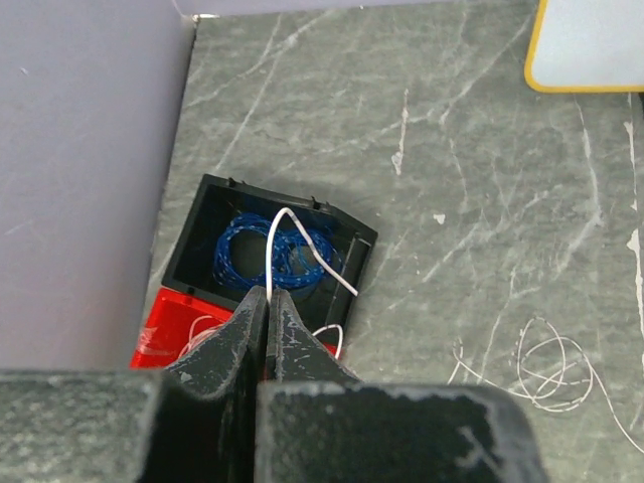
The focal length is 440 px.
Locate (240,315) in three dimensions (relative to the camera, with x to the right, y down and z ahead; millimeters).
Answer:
(-21, 19, 112)

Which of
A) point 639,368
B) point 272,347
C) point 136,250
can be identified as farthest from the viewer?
point 136,250

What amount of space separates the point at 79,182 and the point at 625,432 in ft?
1.820

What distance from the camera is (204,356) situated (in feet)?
0.281

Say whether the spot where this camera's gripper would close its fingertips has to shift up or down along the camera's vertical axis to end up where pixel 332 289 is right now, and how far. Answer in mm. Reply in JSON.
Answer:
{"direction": "down", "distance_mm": 32}

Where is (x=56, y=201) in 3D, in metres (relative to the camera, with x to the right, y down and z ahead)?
(-0.250, -0.037, 0.390)

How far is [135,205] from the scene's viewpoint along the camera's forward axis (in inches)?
19.81

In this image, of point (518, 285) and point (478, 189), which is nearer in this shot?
point (518, 285)

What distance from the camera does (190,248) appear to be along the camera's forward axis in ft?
1.408

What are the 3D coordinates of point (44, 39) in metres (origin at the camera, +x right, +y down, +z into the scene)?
(-0.246, -0.179, 0.366)

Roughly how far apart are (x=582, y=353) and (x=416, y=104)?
0.304 metres

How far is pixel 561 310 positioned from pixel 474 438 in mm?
453

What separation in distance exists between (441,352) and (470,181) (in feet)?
0.592

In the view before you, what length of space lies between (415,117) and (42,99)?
1.235ft

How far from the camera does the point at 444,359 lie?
43.2 centimetres

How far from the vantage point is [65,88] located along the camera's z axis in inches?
15.43

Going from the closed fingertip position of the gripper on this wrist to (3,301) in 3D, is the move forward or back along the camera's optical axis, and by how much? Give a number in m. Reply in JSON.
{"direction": "forward", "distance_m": 0.191}

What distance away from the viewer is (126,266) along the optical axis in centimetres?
49.1

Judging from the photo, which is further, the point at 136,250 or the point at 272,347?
the point at 136,250

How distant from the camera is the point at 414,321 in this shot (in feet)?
1.460

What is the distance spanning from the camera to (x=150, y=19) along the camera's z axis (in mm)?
519

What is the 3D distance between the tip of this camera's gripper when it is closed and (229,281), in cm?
33.7

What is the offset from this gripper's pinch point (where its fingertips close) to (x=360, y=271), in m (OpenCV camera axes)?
(0.055, 0.011, 0.291)

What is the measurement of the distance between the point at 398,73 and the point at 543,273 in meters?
0.270

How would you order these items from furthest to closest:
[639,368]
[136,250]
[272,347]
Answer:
[136,250] > [639,368] > [272,347]

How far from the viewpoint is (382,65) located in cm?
52.1
